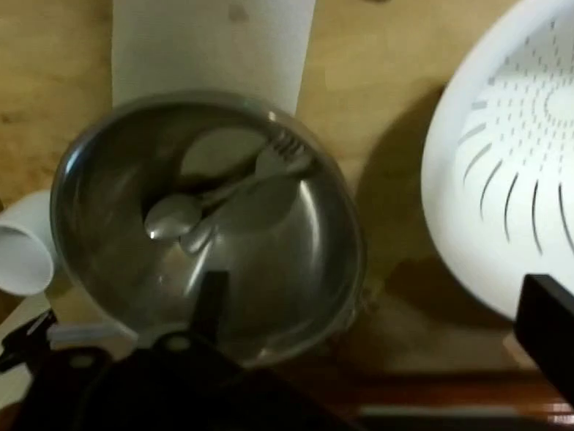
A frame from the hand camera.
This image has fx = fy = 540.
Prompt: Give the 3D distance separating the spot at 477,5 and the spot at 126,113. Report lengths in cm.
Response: 29.2cm.

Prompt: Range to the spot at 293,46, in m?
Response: 0.474m.

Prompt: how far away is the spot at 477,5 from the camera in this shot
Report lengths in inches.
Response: 17.5in.

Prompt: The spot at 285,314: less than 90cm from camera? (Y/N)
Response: Y.

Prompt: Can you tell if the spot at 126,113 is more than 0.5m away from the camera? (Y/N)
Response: N.

